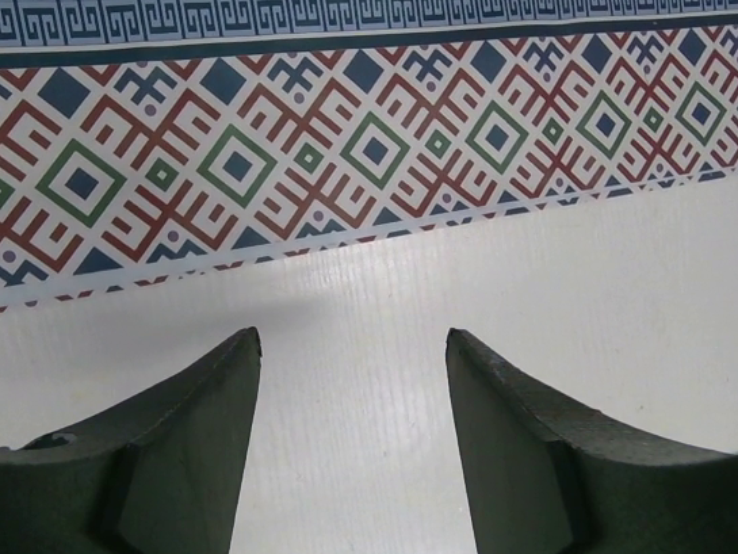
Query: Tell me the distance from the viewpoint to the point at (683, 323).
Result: The point at (683, 323) has a depth from the camera of 29.4 centimetres.
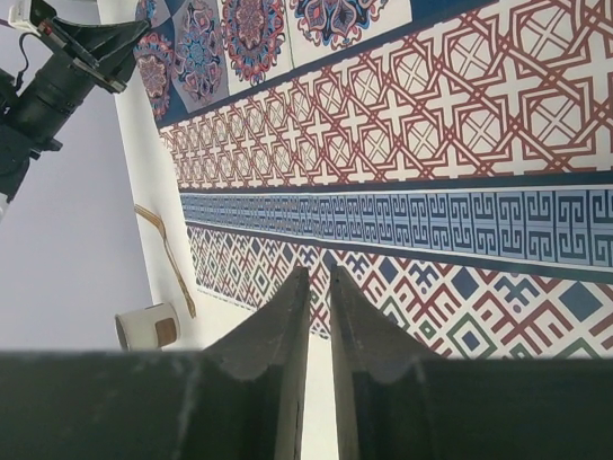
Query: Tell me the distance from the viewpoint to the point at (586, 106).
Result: The point at (586, 106) has a depth from the camera of 17.9 centimetres.
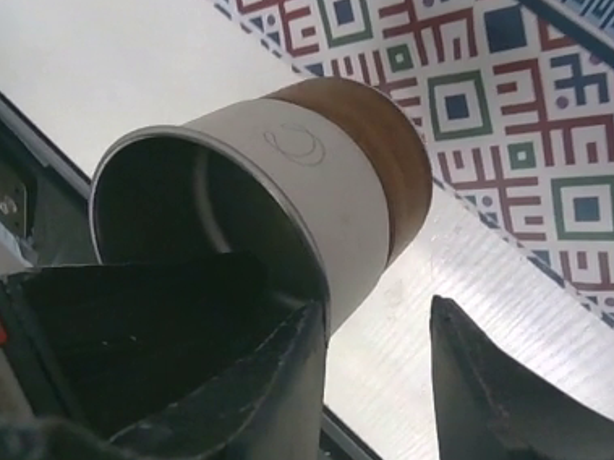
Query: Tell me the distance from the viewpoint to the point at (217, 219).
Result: The point at (217, 219) has a depth from the camera of 21.3 centimetres.
